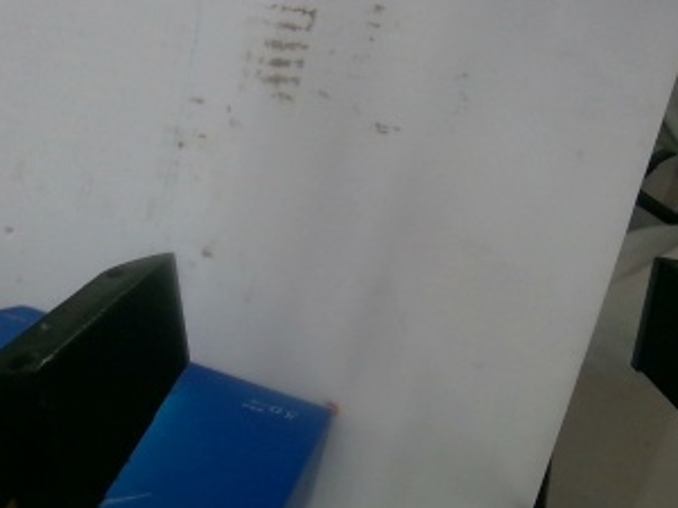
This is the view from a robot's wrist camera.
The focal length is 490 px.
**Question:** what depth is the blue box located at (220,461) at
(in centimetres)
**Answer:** It's about 24.6 cm away.

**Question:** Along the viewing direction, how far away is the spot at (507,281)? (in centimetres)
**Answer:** Its depth is about 30.5 cm.

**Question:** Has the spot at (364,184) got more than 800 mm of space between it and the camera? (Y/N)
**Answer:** N

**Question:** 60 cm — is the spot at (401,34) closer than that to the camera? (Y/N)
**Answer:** Y

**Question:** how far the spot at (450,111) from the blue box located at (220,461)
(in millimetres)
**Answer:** I'd say 239 mm.

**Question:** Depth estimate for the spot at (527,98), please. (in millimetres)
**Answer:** The depth is 296 mm.

